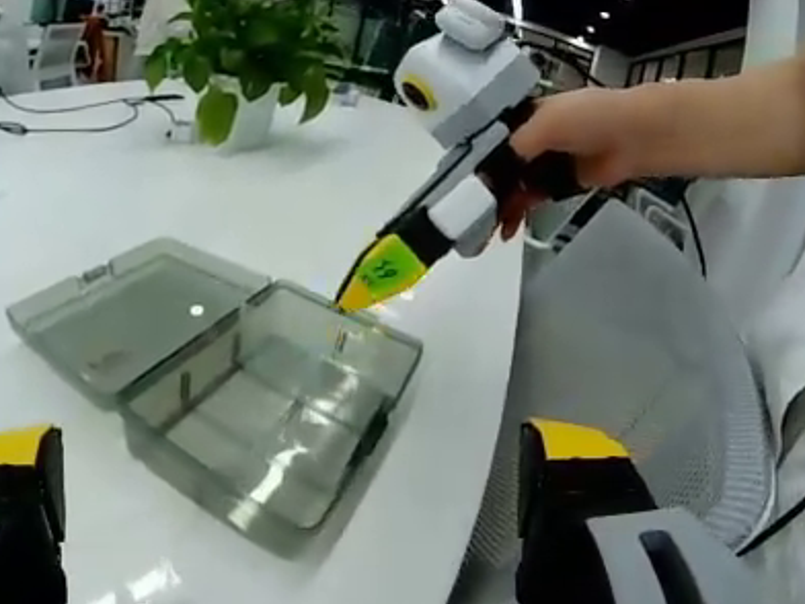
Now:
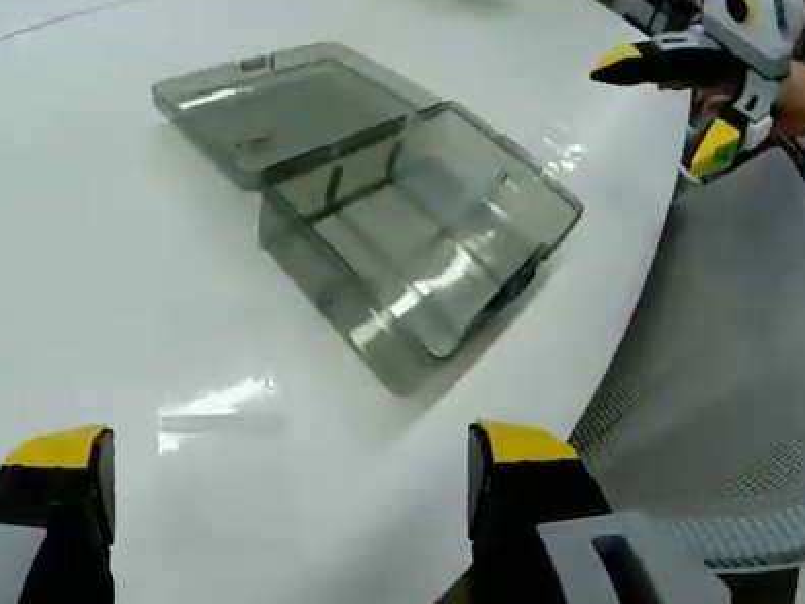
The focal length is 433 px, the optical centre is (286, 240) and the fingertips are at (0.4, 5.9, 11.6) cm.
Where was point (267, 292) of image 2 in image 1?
[146, 494]
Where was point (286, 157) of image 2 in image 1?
[136, 375]
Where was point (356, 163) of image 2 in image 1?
[201, 362]
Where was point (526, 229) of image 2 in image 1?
[374, 378]
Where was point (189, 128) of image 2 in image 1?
[45, 350]
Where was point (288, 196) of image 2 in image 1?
[140, 411]
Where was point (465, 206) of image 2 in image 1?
[313, 372]
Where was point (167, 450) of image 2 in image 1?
out of view
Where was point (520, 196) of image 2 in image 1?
[364, 346]
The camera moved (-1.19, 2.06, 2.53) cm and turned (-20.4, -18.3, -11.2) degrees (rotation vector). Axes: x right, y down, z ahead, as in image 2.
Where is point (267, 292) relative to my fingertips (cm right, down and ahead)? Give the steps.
In image 1: (146, 494)
Lens distortion: too large to triangulate
Depth by eye ~ 20.8 cm
Right of the camera = (x - centre x) * depth / focal length = (267 - 286) * 20.8 / 433 = -0.9 cm
Down from the camera = (y - centre y) * depth / focal length = (292 - 240) * 20.8 / 433 = 2.5 cm
Offset = (right, down, depth) - fingertips = (-0.9, 2.5, 20.8) - (0.4, 5.9, 11.6) = (-1.3, -3.4, 9.2) cm
Between the fingers? no
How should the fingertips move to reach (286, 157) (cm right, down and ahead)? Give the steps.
In image 1: (136, 375)
Lens distortion: too large to triangulate
Depth by eye ~ 23.0 cm
Right of the camera = (x - centre x) * depth / focal length = (286 - 286) * 23.0 / 433 = 0.0 cm
Down from the camera = (y - centre y) * depth / focal length = (157 - 240) * 23.0 / 433 = -4.4 cm
Offset = (right, down, depth) - fingertips = (0.0, -4.4, 23.0) - (0.4, 5.9, 11.6) = (-0.4, -10.3, 11.4) cm
Between the fingers? no
